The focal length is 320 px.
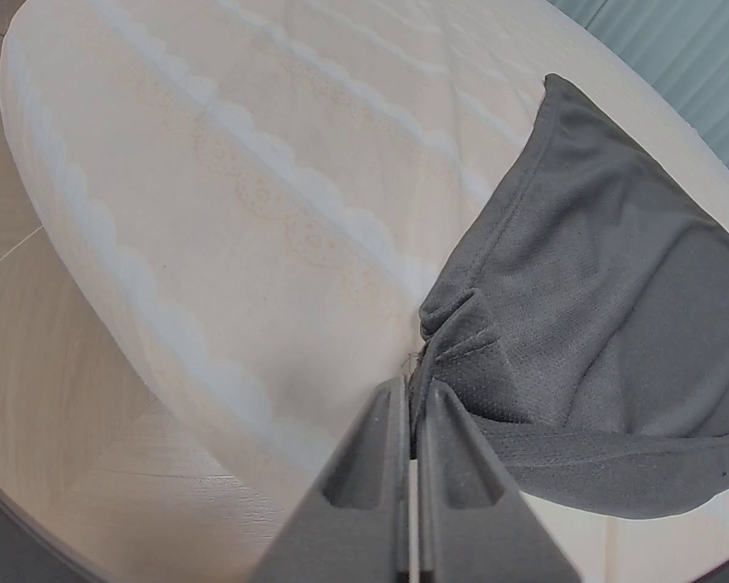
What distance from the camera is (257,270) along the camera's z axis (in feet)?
0.372

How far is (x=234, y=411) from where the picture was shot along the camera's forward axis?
4.10 inches

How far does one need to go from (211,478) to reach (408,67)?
0.540m

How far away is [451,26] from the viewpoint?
0.825 feet

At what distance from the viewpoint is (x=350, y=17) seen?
0.197 m

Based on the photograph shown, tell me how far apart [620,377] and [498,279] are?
8.4 cm

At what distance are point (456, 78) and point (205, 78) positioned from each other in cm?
17.7

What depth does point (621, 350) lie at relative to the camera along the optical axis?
0.133 m

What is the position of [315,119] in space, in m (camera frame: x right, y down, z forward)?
(-0.027, -0.085, 0.144)

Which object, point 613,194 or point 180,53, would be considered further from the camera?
point 613,194

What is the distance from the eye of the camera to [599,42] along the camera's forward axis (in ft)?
2.270

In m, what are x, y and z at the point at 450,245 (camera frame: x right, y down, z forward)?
(0.038, -0.020, 0.136)

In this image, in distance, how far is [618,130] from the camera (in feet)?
0.822

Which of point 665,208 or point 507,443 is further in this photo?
point 665,208

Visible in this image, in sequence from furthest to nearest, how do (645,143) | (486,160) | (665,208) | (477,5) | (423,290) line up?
1. (477,5)
2. (645,143)
3. (665,208)
4. (486,160)
5. (423,290)

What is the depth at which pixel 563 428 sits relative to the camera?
11.0 centimetres

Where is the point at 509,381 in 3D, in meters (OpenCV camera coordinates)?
(0.051, 0.034, 0.107)

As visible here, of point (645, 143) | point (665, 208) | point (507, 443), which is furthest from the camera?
point (645, 143)

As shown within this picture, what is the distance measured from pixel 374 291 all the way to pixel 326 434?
2.09 inches

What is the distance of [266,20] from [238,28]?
2.4 cm

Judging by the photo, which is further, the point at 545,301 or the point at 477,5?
the point at 477,5

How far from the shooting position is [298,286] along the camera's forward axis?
0.115 meters

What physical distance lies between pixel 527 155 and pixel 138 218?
220mm
